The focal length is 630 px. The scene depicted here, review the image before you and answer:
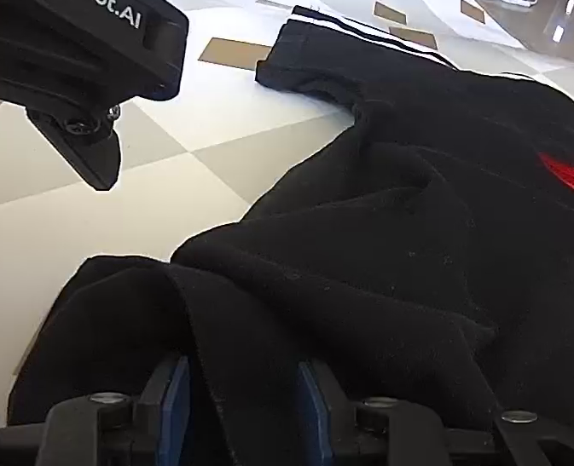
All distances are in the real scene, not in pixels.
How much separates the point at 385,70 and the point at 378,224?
0.187 metres

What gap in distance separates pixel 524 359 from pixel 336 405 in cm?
13.6

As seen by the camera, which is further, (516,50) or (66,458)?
(516,50)

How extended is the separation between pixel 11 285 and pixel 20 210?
0.044 meters

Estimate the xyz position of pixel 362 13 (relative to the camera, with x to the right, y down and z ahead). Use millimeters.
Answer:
(93, -265, 735)

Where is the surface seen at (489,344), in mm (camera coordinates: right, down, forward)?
(71, 39, 213)

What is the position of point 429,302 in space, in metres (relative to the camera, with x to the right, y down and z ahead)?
(0.050, 0.025, 0.220)

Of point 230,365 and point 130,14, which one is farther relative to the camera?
point 230,365

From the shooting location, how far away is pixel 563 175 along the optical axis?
1.135 feet

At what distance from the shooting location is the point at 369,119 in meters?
0.321

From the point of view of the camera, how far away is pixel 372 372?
0.157 meters

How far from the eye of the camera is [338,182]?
0.280m

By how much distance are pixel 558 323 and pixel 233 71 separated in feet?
0.802

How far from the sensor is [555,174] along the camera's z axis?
340 mm

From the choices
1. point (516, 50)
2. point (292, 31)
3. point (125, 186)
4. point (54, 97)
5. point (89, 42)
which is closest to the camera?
point (89, 42)

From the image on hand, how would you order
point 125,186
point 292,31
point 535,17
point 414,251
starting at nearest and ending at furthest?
point 414,251 < point 125,186 < point 292,31 < point 535,17

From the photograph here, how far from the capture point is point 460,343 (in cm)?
15.7

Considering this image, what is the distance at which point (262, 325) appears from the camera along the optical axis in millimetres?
161

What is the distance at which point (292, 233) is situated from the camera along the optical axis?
0.230m

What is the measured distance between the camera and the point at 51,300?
21.1 centimetres

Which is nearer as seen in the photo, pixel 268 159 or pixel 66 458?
pixel 66 458

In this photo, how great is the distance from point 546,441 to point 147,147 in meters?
0.250

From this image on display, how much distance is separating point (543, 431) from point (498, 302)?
0.157 meters
